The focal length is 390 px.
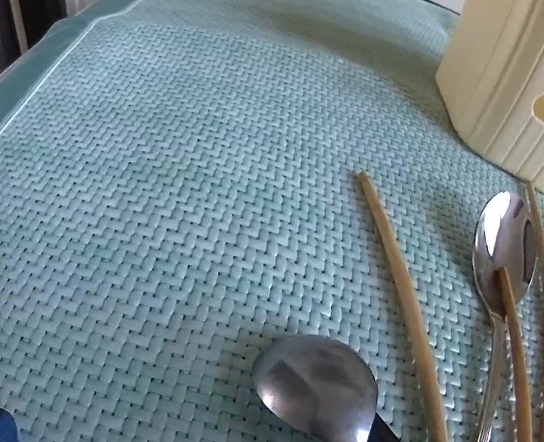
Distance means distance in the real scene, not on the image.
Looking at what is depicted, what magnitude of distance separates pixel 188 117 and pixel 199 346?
12.9cm

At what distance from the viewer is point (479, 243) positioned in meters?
0.177

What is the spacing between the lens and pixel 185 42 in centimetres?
27.0

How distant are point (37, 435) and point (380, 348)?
0.124m

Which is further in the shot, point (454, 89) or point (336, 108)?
point (454, 89)

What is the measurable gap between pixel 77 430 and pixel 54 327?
0.038 m

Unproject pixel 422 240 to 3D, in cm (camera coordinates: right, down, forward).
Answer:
(7.4, 0.7, 18.4)

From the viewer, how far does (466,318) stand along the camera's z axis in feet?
0.528

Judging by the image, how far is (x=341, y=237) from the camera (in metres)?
0.172

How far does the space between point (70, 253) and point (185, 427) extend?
80 mm

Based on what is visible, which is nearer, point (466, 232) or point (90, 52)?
point (466, 232)

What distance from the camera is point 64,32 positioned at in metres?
0.261

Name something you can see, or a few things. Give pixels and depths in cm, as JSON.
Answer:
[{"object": "spoon", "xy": [319, 384], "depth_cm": 11.0}]

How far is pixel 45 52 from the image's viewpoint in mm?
238

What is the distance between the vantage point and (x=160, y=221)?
15.6 cm

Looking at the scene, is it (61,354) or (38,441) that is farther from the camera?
(61,354)

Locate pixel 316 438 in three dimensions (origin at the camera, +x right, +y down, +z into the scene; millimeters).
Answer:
(16, 62, 102)

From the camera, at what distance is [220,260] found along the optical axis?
150 millimetres
